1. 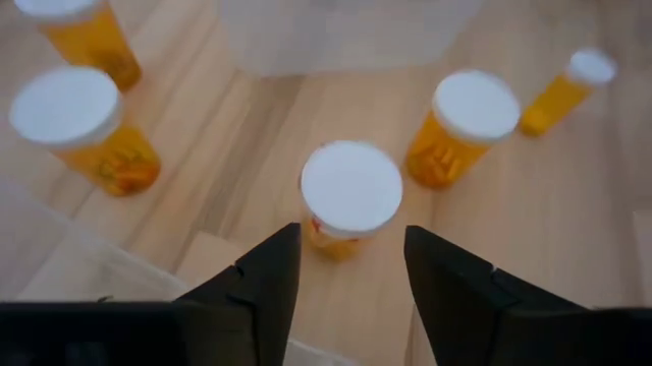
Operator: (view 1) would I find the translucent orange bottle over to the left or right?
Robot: left
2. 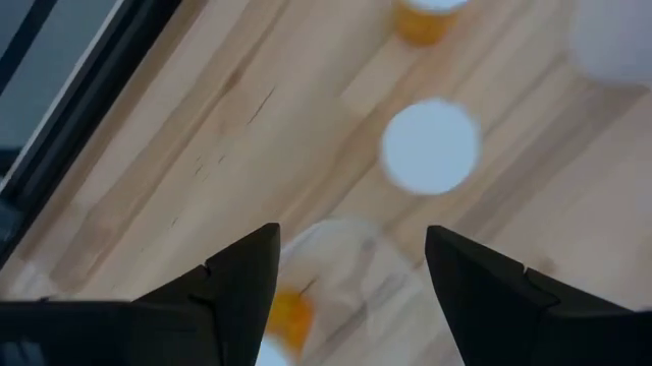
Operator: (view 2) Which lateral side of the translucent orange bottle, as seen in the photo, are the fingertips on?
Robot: left
